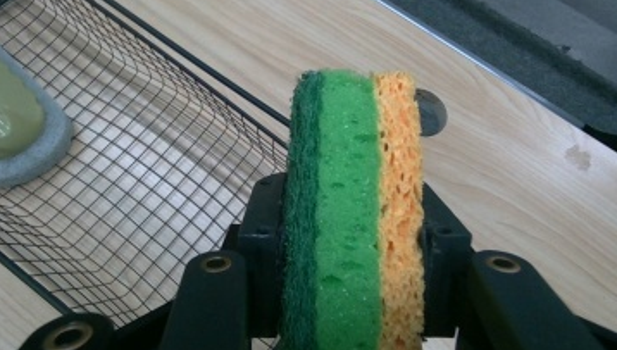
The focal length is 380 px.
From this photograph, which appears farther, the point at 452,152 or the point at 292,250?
the point at 452,152

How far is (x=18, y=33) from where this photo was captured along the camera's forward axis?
1.033 feet

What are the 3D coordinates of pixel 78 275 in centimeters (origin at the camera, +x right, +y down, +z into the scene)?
(-16.2, 7.0, 26.0)

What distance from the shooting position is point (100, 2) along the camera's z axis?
33.5cm

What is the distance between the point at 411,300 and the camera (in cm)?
6.8

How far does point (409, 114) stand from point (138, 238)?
0.250 metres

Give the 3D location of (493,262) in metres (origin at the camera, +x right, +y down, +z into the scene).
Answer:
(0.036, 0.017, 0.073)

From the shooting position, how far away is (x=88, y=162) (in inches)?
11.30

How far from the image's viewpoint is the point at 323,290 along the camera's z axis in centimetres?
6.7

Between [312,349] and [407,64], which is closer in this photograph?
[312,349]

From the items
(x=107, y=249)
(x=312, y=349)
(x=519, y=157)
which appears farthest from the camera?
(x=519, y=157)

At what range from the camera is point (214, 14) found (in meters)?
0.350

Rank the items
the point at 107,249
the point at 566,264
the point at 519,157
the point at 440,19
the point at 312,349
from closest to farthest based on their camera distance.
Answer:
1. the point at 312,349
2. the point at 107,249
3. the point at 566,264
4. the point at 519,157
5. the point at 440,19

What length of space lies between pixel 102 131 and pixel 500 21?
129.5 cm

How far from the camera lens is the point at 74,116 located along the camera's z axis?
0.298 metres

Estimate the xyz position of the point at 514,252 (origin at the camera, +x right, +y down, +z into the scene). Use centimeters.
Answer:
(17.0, 6.4, 30.9)

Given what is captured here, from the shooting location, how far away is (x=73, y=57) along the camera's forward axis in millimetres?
314

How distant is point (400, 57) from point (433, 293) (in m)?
0.321

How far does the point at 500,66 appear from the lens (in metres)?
1.153

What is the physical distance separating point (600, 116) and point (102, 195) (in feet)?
4.462

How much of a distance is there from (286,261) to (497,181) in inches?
12.01

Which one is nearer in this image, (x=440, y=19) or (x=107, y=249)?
(x=107, y=249)

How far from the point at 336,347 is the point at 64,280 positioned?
26.4 centimetres
